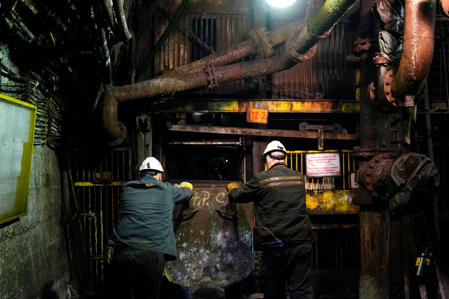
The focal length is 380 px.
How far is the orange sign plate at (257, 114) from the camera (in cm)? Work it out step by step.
Edges: (246, 115), (267, 115)
Real size ≈ 35.4 cm
Size in the image = 267 - 246 = 21 px
Depth = focal length × real size / size in the image = 380 × 35.4 / 21 = 640.6 cm
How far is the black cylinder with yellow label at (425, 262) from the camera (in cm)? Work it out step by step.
Edges: (428, 246), (422, 277)
Real size ≈ 40.0 cm
Size in the image = √((428 - 422)² + (277 - 246)²) = 32 px
Depth = focal length × real size / size in the image = 380 × 40.0 / 32 = 475.0 cm
